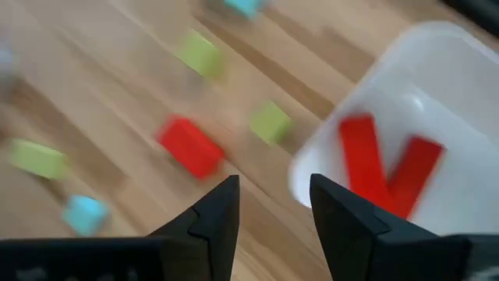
What length does the yellow-green block at column 35, row 158 have? Answer in a sentence.
Answer: I make the yellow-green block at column 35, row 158 about 6.4 cm.
Width across the yellow-green block at column 35, row 158, please. Answer in a sentence.
Answer: My estimate is 3.3 cm.
For the cube at column 270, row 121 and the yellow-green block at column 35, row 158, which is farther from the camera? Tell me briefly.
Answer: Probably the yellow-green block.
Could you tell me how far apart the yellow-green block at column 35, row 158 and the cube at column 270, row 121 really are? Tell me briefly.
Answer: ~28.1 cm
Longest visible extent of the red bar block at column 419, row 158? Answer in a sentence.
Answer: I'd guess 6.4 cm.
